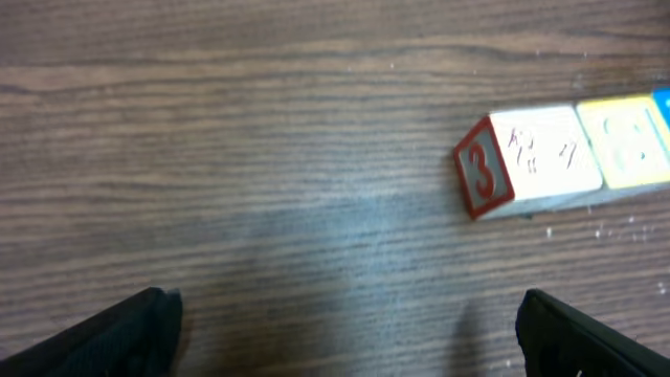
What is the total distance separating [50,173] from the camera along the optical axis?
0.120 meters

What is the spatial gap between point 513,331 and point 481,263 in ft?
0.082

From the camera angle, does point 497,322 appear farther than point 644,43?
No

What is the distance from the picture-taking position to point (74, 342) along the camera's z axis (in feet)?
0.205

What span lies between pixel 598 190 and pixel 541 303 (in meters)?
0.048

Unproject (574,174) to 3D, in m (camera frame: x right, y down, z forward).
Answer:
(0.074, -0.005, 0.105)

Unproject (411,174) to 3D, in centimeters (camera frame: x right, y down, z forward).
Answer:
(2.9, -0.6, 13.2)

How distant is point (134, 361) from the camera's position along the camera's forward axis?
8.0cm

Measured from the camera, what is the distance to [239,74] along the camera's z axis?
13.9 centimetres

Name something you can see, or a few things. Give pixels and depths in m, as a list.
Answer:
- yellow cube (628, 141): 0.110 m
- white cube (534, 157): 0.106 m

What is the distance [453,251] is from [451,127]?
0.051m

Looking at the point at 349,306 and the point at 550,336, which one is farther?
the point at 349,306

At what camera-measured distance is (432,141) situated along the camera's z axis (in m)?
0.137

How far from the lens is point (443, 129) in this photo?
0.459 ft

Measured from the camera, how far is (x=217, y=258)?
4.56 inches

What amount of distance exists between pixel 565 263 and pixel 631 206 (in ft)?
0.134

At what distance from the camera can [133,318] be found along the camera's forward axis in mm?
76

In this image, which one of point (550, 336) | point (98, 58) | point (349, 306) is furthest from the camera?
point (98, 58)
